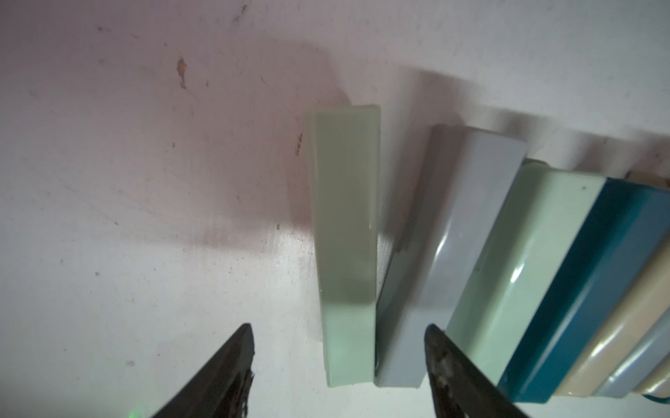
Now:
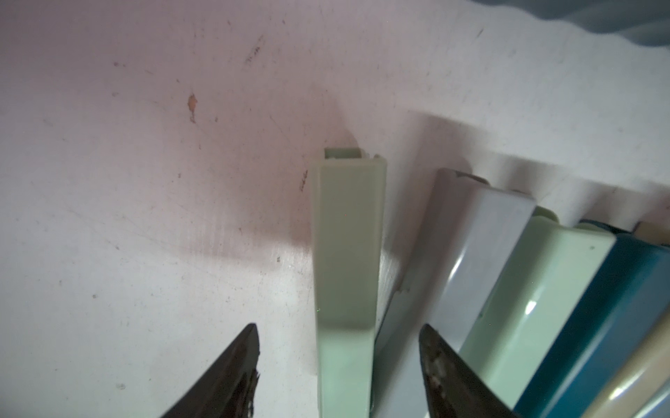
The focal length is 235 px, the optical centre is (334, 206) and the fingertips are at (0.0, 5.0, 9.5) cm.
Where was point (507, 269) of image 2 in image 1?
[502, 215]
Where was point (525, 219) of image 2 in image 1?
[518, 162]
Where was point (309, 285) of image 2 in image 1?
[310, 251]
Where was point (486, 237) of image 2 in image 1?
[480, 183]
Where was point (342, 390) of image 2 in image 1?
[348, 355]
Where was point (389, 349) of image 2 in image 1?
[390, 313]
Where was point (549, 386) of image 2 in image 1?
[537, 347]
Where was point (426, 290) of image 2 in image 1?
[422, 250]
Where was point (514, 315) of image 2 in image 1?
[509, 267]
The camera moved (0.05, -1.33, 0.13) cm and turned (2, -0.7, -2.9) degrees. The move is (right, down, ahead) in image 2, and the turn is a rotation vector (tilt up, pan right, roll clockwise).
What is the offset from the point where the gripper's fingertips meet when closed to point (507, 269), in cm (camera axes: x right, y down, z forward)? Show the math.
Match in image 1: (502, 215)
Lens distortion: small, but non-square pixels can throw off triangulation
Depth ≈ 11.4 cm
Right of the camera ≈ 8.4 cm
Down from the camera ≈ 2.9 cm
From the fingertips = (right, down, depth) − fingertips = (8.4, 2.9, 11.4) − (0.0, 5.0, 9.5) = (8.4, -2.1, 1.9) cm
Between the fingers? no
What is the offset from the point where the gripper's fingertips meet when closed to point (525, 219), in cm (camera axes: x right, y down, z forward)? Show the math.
Match in image 1: (518, 162)
Lens distortion: small
Corrected for the turn = (518, 162) rotated by (-2, 0.7, 2.9) degrees = (523, 180)
Parallax in y = 180 − 219 = -39 px
Pixels from centre = 180 − 206 = -26 px
Depth = (focal length × move down − pixels from centre × move ahead) ÷ parallax = (235 × (-1.33) − (-26) × 0.13) ÷ (-39) = (-312.55 − (-3.38)) ÷ (-39) = -309.17 ÷ (-39) = 7.9 cm
Right of the camera = (x − centre x) × depth ÷ focal length = (525 − 334) × 7.9 ÷ 235 = 6.4 cm
Down from the camera = (y − centre y) × depth ÷ focal length = (219 − 206) × 7.9 ÷ 235 = 0.4 cm
From the fingertips = (right, down, depth) − fingertips = (6.4, 0.4, 7.9) − (0.0, 5.0, 9.5) = (6.4, -4.6, -1.6) cm
Between the fingers? no
